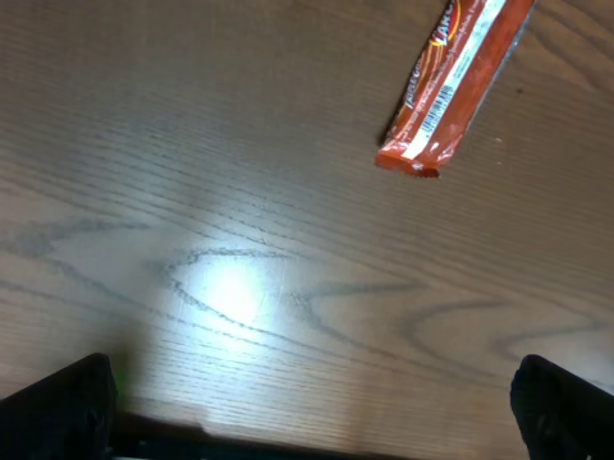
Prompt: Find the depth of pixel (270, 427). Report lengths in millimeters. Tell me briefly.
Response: Pixel (270, 427) appears at a camera distance of 394 millimeters.

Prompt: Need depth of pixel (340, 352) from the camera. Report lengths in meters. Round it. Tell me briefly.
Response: The z-distance from the camera to pixel (340, 352) is 0.37 meters.

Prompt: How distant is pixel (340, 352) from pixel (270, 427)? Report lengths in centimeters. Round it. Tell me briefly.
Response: Between pixel (270, 427) and pixel (340, 352), the distance is 11 centimeters.

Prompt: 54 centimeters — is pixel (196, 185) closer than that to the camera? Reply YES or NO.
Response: YES.

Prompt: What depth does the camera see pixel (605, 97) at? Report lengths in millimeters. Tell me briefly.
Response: From the viewpoint of this photo, pixel (605, 97) is 298 millimeters away.

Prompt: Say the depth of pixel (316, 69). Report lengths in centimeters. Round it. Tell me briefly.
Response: Measured from the camera, pixel (316, 69) is 27 centimeters away.

